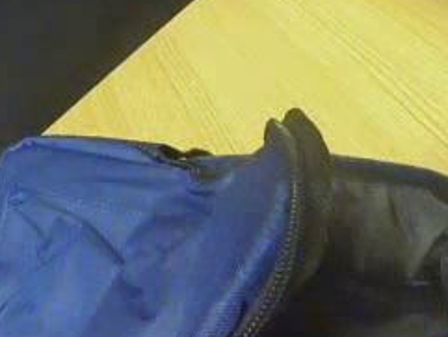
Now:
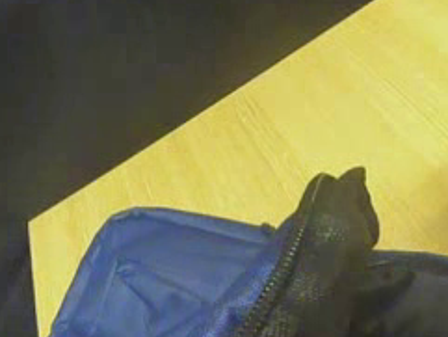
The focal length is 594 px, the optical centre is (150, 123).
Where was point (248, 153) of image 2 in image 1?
[163, 87]
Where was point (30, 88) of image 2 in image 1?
out of view
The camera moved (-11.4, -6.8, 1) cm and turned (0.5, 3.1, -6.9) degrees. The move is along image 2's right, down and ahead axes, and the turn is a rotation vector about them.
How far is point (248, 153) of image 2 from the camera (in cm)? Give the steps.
Same point in image 1: (163, 87)
Lens distortion: too large to triangulate
Depth by eye ≈ 58.9 cm
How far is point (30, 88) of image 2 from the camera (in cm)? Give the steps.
Same point in image 1: out of view, so can't triangulate
Depth by eye ≈ 57.1 cm
